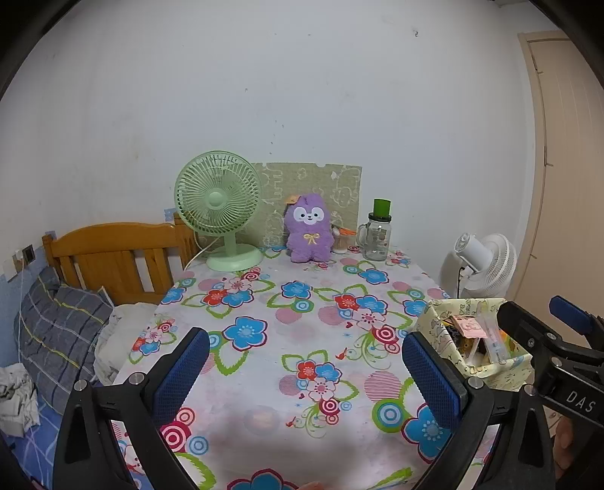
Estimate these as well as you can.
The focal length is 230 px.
The green lid appears at a camera distance of 25.3 inches.
The purple plush toy is approximately 4.9 inches in width.
In this image, the depth of the wooden headboard is roughly 28.1 inches.
